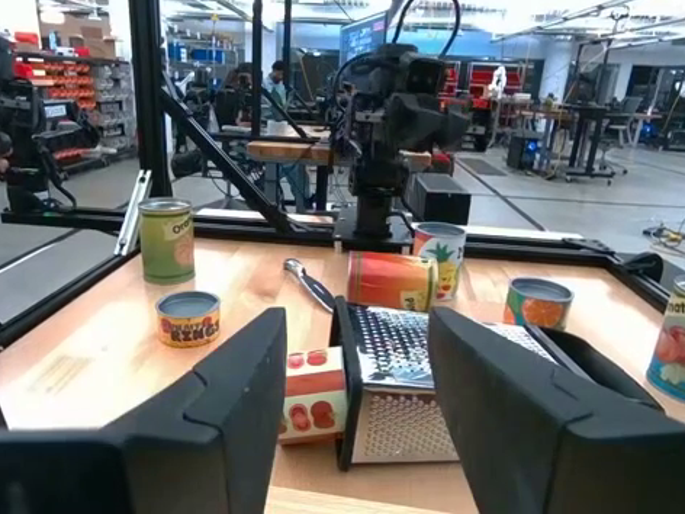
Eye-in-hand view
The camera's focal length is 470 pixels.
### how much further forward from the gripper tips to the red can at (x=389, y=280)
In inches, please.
15.2in or so.

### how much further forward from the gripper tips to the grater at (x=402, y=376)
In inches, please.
6.5in or so.

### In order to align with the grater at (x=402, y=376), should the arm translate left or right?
That's right.

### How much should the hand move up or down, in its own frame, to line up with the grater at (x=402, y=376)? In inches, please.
Move the gripper 5.2in down.

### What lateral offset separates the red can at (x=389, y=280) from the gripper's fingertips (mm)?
Around 65mm to the right.

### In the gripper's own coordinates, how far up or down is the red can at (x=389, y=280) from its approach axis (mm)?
Move the gripper 162mm down.

